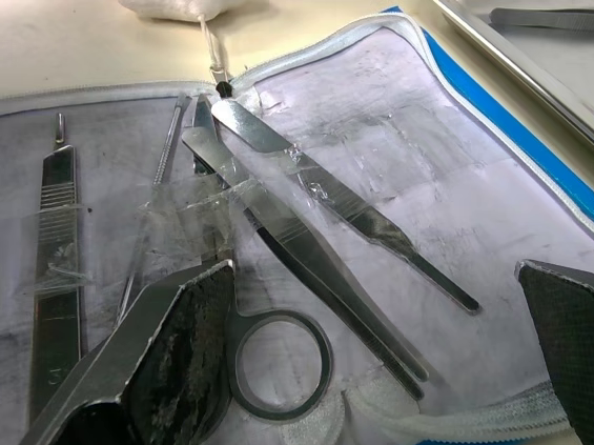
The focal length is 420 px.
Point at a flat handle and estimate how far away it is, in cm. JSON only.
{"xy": [53, 242], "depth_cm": 11.1}
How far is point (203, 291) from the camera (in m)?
0.080
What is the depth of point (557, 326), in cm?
8.4
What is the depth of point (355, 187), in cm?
13.0
